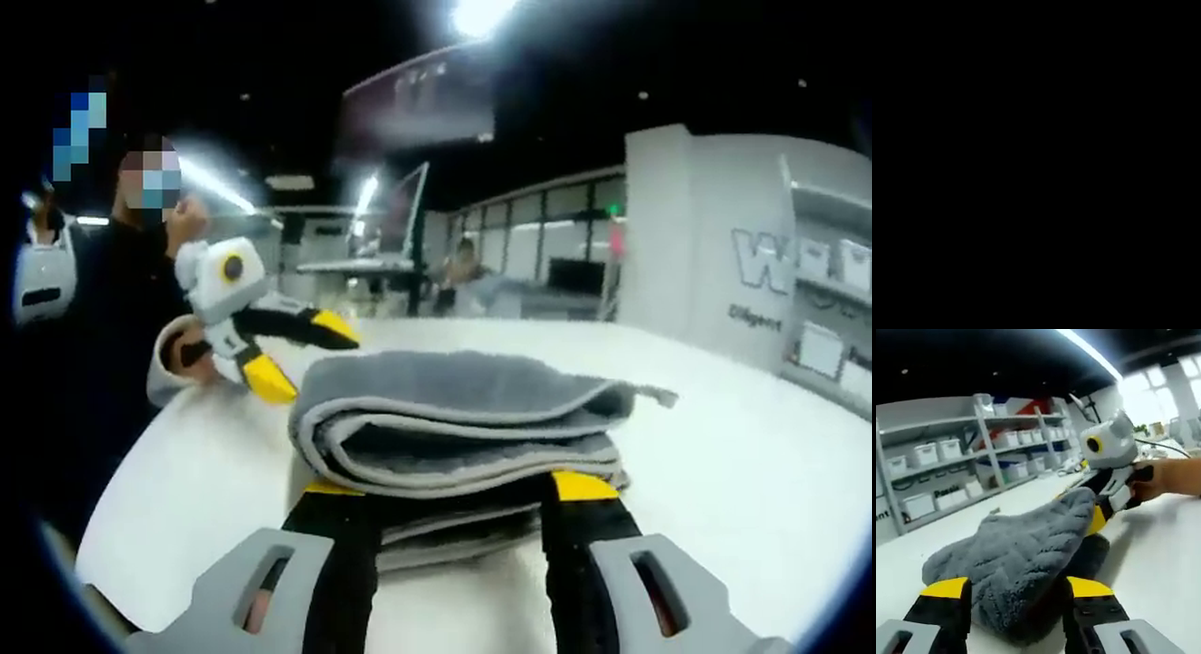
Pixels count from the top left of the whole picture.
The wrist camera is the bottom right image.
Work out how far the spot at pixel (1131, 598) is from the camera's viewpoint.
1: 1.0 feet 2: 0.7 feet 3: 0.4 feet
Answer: 3
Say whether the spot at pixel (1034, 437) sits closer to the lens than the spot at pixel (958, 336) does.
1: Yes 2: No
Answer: 2
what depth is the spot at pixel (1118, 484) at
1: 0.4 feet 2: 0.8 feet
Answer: 2
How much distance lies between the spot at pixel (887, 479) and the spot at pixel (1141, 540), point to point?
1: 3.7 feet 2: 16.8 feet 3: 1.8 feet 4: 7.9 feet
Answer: 4
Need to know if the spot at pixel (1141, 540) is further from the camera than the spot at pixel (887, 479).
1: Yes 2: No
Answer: 2
